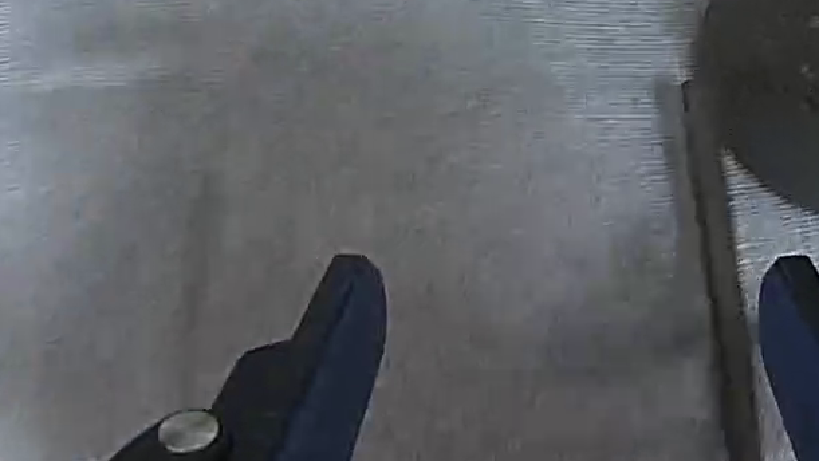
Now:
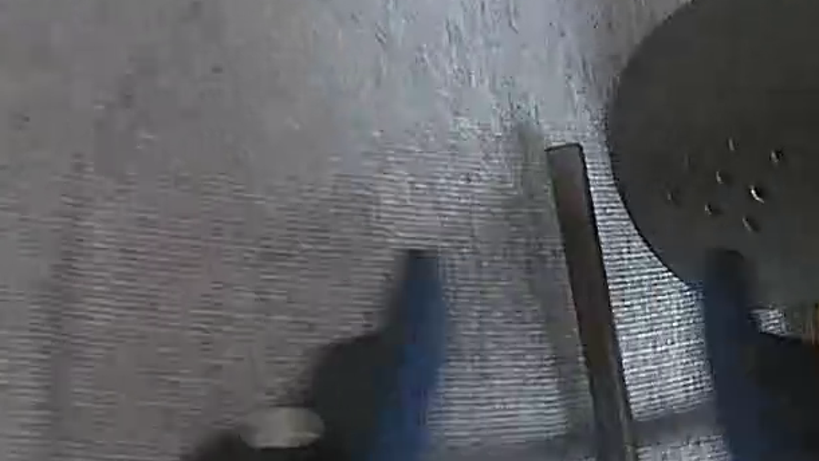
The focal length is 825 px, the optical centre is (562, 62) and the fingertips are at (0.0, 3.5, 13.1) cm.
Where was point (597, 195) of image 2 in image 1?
[690, 119]
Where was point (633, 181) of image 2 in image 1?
[719, 103]
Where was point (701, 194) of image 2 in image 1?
[776, 102]
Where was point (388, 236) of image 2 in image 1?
[494, 163]
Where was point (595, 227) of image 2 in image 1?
[690, 147]
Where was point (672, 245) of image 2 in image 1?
[761, 155]
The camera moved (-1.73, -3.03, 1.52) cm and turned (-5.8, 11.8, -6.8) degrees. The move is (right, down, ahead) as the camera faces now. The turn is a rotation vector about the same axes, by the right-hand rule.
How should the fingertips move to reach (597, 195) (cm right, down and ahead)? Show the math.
Same point in image 1: (690, 119)
Lens distortion: small
Without the rotation = (690, 119) rotated by (5.8, -11.8, 6.8) degrees = (517, 40)
Shift in y = 40 - 195 = -155 px
Pixels from centre = 40 - 62 = -22 px
Depth = (focal length * move down - pixels from centre * move ahead) / shift = (825 * (-3.03) - (-22) * 1.52) / (-155) = (-2499.75 - (-33.44)) / (-155) = -2466.31 / (-155) = 15.9 cm
Right of the camera = (x - centre x) * depth / focal length = (597 - 562) * 15.9 / 825 = 0.7 cm
Down from the camera = (y - centre y) * depth / focal length = (195 - 62) * 15.9 / 825 = 2.6 cm
From the fingertips = (right, down, depth) - fingertips = (0.7, 2.6, 15.9) - (0.0, 3.5, 13.1) = (0.7, -0.9, 2.8) cm
Would closing now pinch that exact spot? no
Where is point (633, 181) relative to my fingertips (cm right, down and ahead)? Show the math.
Same point in image 1: (719, 103)
Lens distortion: small
Without the rotation = (719, 103) rotated by (5.8, -11.8, 6.8) degrees = (547, 27)
Shift in y = 27 - 181 = -154 px
Pixels from centre = 27 - 62 = -35 px
Depth = (focal length * move down - pixels from centre * move ahead) / shift = (825 * (-3.03) - (-35) * 1.52) / (-154) = (-2499.75 - (-53.2)) / (-154) = -2446.55 / (-154) = 15.9 cm
Right of the camera = (x - centre x) * depth / focal length = (633 - 562) * 15.9 / 825 = 1.4 cm
Down from the camera = (y - centre y) * depth / focal length = (181 - 62) * 15.9 / 825 = 2.3 cm
From the fingertips = (right, down, depth) - fingertips = (1.4, 2.3, 15.9) - (0.0, 3.5, 13.1) = (1.4, -1.2, 2.8) cm
Would closing now pinch that exact spot? no
